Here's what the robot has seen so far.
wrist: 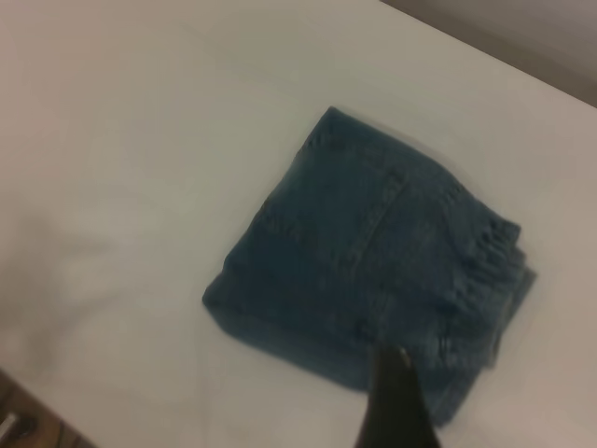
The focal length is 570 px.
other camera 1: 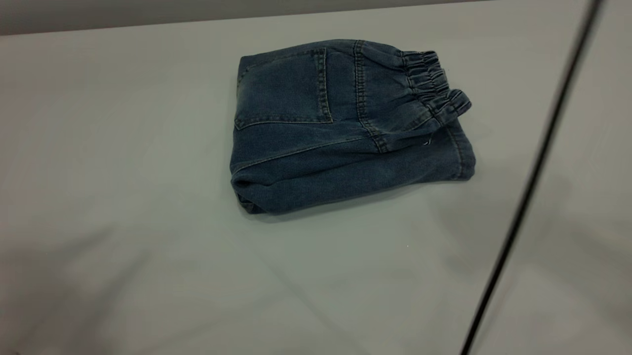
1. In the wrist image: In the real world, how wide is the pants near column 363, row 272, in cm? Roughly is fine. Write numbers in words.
Twenty-seven centimetres.
